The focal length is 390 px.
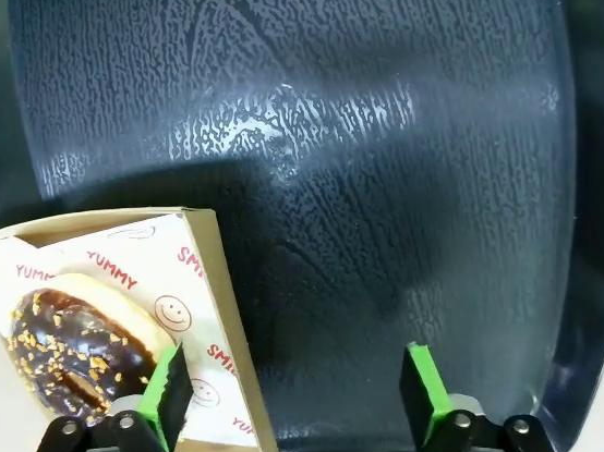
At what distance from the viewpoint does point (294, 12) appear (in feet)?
0.438

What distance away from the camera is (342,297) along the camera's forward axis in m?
0.170

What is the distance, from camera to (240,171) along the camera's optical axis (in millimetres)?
155

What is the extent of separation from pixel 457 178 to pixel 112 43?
152mm

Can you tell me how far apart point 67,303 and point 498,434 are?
0.149 metres

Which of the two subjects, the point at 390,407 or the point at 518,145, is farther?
the point at 390,407

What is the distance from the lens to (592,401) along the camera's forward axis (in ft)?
0.500

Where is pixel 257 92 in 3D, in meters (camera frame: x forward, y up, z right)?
(0.145, 0.051, -0.016)

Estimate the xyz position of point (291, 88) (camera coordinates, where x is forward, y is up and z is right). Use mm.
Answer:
(143, 52, -4)

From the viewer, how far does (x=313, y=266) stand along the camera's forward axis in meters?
0.166

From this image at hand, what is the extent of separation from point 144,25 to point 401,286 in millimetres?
154

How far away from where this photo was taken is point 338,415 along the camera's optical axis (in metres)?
0.194

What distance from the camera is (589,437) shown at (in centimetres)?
19.8

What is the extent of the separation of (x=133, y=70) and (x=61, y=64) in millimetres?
40

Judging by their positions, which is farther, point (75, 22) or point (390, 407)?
point (390, 407)

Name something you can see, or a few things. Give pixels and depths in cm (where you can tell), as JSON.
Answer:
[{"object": "chocolate donut", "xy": [76, 346], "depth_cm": 12.6}, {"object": "box", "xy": [216, 303]}, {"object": "black tray", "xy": [318, 139], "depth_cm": 14.9}]

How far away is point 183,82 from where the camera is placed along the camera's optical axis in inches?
5.71

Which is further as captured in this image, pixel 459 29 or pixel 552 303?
pixel 552 303
